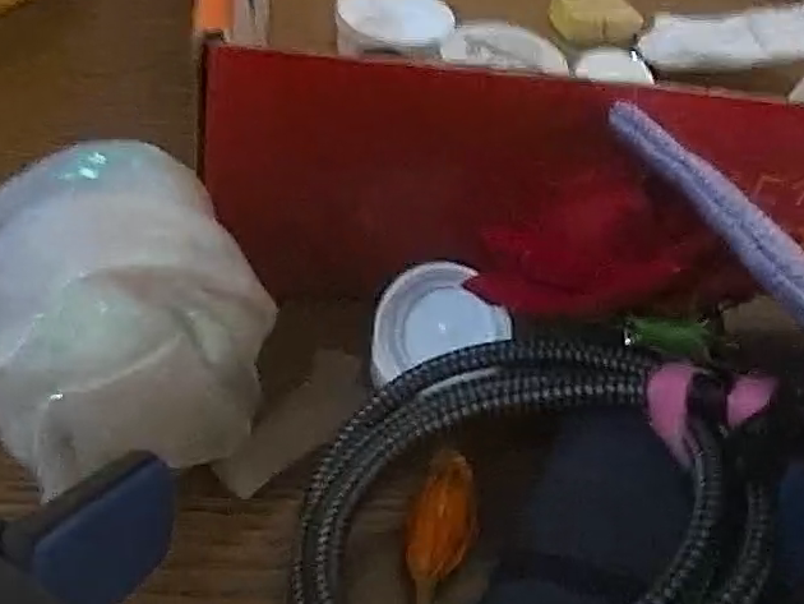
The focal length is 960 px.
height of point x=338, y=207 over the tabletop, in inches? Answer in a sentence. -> Point x=338, y=207 is 1.3 inches above the tabletop.
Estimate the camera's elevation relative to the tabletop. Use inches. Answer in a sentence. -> The lens's height over the tabletop is 6.7 inches.
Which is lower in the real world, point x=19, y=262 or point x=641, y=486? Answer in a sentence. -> The one that's lower is point x=641, y=486.
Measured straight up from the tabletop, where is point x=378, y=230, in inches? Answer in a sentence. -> Relative to the tabletop, the height of point x=378, y=230 is 1.0 inches.
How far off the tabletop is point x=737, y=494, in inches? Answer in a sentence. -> Relative to the tabletop, the height of point x=737, y=494 is 1.8 inches.
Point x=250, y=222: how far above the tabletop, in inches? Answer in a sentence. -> Point x=250, y=222 is 1.1 inches above the tabletop.
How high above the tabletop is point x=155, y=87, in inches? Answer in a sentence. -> Measured up from the tabletop, point x=155, y=87 is at 0.0 inches.
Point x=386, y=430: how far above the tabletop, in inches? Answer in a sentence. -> Relative to the tabletop, the height of point x=386, y=430 is 0.7 inches.
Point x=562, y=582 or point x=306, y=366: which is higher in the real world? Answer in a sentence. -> Of point x=562, y=582 and point x=306, y=366, point x=562, y=582 is higher.
